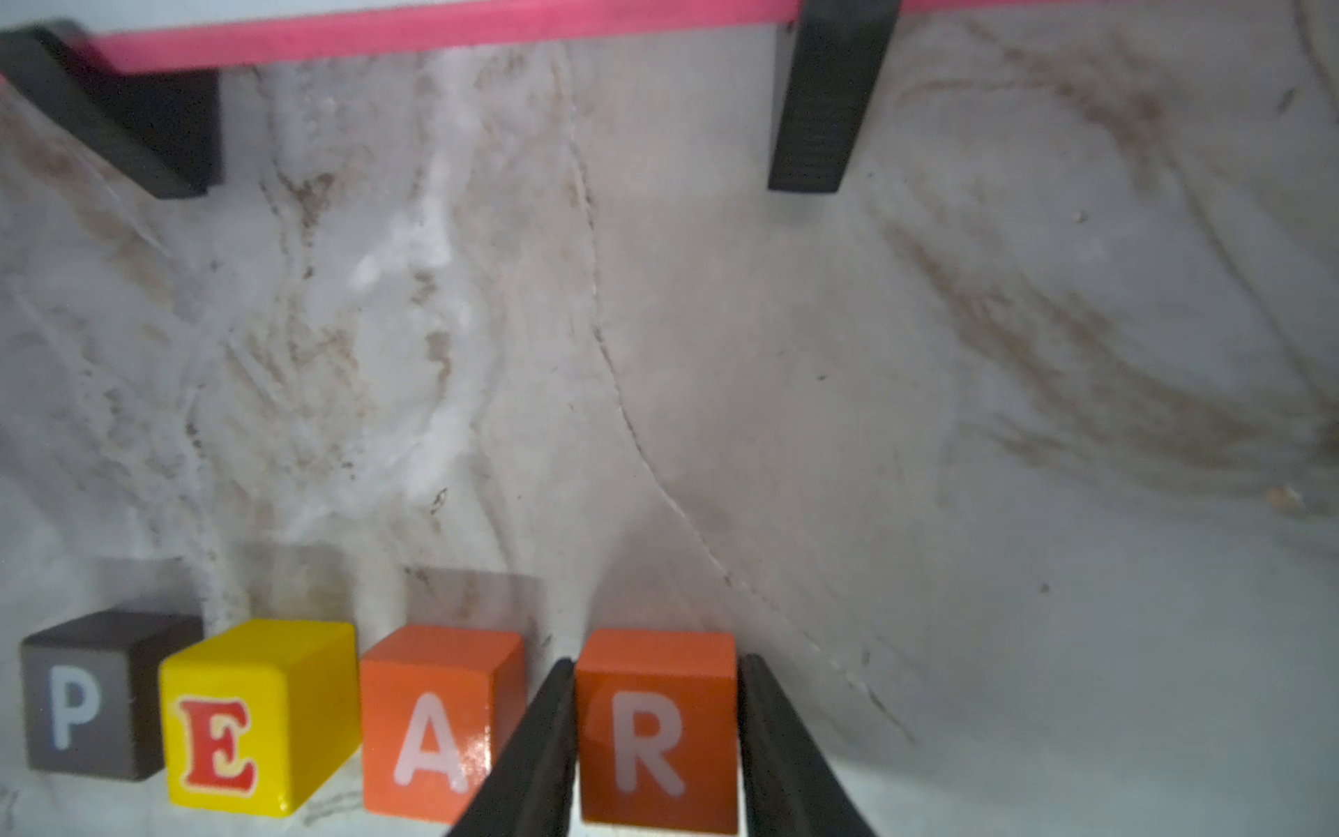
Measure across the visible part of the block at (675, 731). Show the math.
True span ≈ 2.8 cm
Edges: (579, 732), (736, 731)
Span in the image = √((736 − 579)² + (732 − 731)²) = 157 px
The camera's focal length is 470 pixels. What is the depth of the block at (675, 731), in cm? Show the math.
Depth = focal length × true span / span in the image = 470 × 2.8 / 157 = 8.4 cm
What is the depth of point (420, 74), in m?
0.10
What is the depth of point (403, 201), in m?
0.10
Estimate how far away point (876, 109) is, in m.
0.09
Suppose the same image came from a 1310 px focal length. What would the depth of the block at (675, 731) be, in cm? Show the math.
Depth = focal length × true span / span in the image = 1310 × 2.8 / 157 = 23.4 cm
